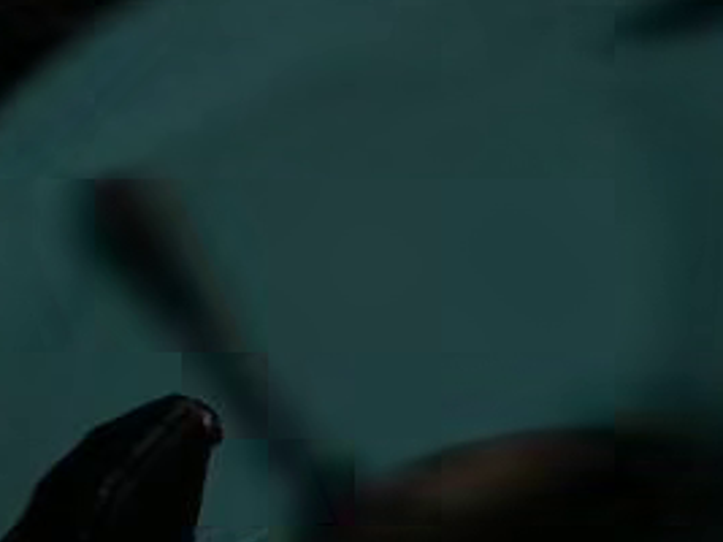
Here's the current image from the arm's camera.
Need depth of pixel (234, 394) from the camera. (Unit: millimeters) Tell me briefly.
The z-distance from the camera to pixel (234, 394) is 188 mm.
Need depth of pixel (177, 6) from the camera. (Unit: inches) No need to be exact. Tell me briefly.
The depth of pixel (177, 6) is 10 in.
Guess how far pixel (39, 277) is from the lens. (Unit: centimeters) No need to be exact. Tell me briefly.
In camera coordinates, pixel (39, 277) has a depth of 24 cm.
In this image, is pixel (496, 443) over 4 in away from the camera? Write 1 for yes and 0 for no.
1
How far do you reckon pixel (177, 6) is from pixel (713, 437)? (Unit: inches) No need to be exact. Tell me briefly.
The real-world distance between pixel (177, 6) and pixel (713, 437) is approximately 7 in.
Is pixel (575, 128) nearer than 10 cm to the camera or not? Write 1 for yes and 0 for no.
0
